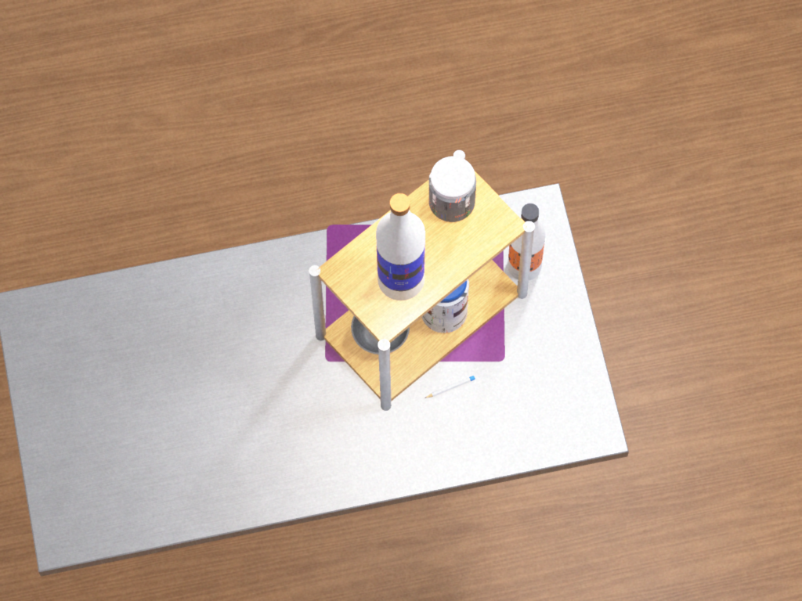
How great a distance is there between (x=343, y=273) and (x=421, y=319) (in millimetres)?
307

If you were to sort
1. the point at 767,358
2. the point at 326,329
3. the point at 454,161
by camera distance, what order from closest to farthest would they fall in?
the point at 454,161 < the point at 326,329 < the point at 767,358

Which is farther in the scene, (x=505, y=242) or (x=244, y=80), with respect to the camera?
(x=244, y=80)

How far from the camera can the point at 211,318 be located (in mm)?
4343

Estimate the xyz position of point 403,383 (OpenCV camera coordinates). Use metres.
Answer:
(0.005, 0.143, 4.281)

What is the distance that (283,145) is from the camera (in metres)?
5.450

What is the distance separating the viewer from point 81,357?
431.7cm

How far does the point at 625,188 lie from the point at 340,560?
1032mm

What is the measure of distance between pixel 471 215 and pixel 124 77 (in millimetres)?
1631

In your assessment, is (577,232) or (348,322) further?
(577,232)

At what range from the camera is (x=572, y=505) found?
5138 millimetres

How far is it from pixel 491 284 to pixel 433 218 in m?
0.296

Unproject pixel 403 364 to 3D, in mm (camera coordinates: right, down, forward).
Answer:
(5, 110, 4295)

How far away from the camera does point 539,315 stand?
14.244ft

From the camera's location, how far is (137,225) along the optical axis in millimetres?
5380

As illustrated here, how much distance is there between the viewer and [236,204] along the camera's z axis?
539.7 cm

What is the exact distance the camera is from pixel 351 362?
429.6cm
